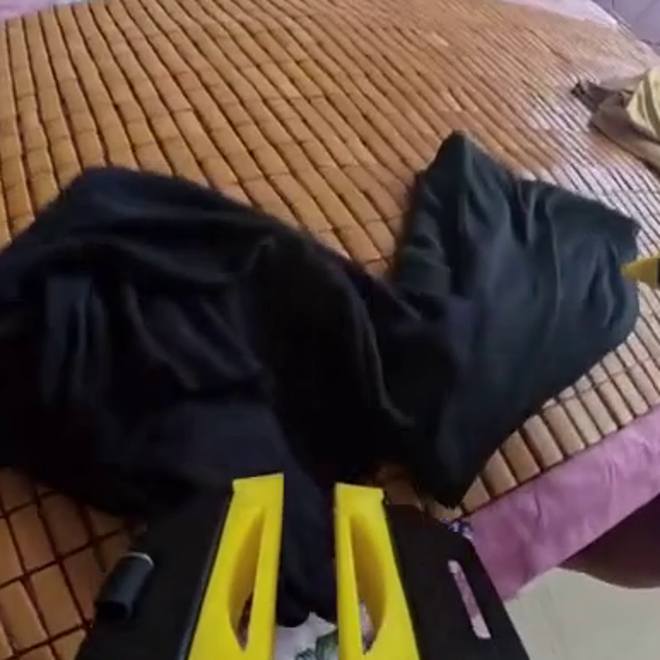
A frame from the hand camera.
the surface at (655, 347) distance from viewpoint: 402 millimeters
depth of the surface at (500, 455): 309 millimeters
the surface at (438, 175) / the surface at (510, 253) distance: 103 millimeters
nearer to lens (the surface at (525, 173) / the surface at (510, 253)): The surface at (510, 253)
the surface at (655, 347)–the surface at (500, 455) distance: 225 millimeters
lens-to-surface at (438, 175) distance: 449 millimeters
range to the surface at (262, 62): 521 millimeters
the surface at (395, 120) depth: 502 millimeters
